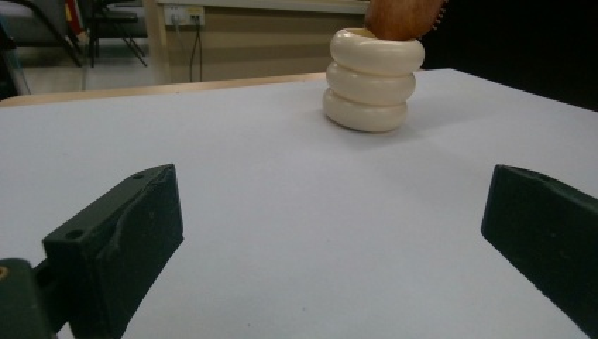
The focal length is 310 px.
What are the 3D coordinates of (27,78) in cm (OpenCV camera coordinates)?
(-212.9, -71.7, 238.1)

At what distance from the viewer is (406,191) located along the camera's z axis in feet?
0.857

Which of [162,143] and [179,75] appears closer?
[162,143]

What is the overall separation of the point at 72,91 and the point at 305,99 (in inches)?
98.89

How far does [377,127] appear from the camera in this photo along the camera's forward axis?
1.126ft

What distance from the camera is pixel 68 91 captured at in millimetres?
2233

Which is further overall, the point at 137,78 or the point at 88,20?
the point at 88,20

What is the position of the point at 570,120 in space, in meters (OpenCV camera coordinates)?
(0.407, -0.074, 0.455)

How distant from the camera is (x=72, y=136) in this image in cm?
28.7

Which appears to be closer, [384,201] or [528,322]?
[528,322]

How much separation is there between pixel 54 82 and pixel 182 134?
9.192 ft

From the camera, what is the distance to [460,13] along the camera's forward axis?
931 millimetres

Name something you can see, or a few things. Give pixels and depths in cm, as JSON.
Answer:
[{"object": "cup", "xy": [370, 79], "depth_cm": 32.2}]

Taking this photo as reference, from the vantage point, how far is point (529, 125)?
0.428m

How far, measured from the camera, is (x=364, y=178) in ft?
0.889

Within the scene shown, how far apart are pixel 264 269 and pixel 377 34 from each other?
11.18 inches

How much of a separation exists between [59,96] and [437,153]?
48.1 cm

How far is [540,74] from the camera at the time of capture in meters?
0.737
